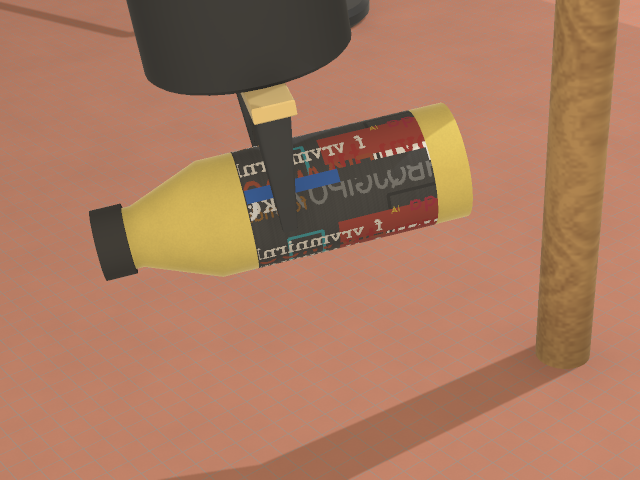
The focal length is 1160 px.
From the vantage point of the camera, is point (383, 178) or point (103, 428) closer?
point (383, 178)

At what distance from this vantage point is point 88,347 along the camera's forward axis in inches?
24.77

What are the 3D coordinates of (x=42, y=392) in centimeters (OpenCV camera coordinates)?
(-14.3, 7.8, 59.5)

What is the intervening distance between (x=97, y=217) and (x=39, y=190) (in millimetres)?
349

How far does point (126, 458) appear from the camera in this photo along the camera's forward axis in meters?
0.546

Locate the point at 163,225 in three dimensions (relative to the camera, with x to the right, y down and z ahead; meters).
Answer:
(-0.063, -0.006, 0.465)

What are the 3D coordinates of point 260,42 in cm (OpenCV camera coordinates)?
(-2.1, -7.0, 41.2)

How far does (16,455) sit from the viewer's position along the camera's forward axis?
1.809ft

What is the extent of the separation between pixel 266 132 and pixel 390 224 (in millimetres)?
82

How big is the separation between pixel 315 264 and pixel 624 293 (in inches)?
7.12

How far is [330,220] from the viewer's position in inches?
18.41

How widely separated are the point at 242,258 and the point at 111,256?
0.053 metres

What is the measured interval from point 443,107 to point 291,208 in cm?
8.2

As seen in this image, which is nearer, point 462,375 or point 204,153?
point 462,375

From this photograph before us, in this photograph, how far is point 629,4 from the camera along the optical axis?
1.096 meters

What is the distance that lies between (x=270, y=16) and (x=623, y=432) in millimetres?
272

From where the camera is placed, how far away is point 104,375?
606 mm

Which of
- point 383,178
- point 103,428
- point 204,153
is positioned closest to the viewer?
point 383,178

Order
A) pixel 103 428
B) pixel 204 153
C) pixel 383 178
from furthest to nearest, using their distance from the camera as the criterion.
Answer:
pixel 204 153 > pixel 103 428 > pixel 383 178

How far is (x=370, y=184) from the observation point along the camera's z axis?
0.466m

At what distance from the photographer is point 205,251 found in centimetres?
46.5

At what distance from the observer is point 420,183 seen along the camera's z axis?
46.9cm
